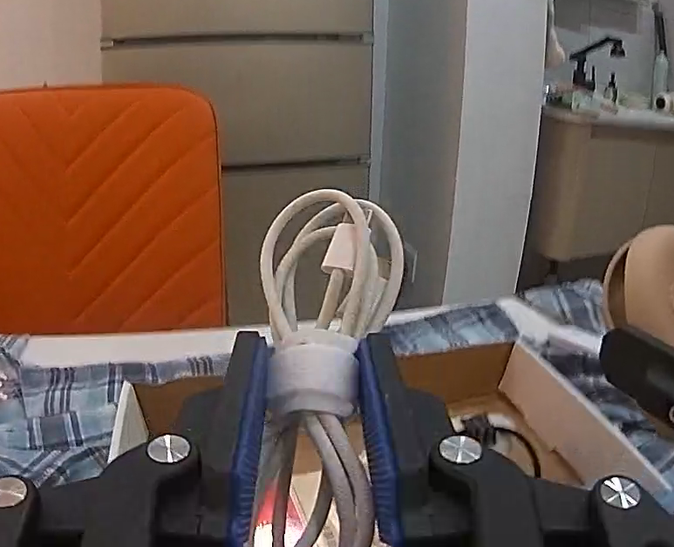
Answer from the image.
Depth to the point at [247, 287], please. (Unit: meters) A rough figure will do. I'd estimate 1.10 m.
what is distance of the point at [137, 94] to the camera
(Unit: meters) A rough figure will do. I'd estimate 0.52 m.
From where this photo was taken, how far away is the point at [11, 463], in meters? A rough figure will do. The depth is 0.24 m.
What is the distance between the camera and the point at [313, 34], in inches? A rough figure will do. About 37 in from the camera.
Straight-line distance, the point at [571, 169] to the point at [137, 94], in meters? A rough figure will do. Straight line: 1.17 m.
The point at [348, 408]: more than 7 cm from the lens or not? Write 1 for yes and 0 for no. 1
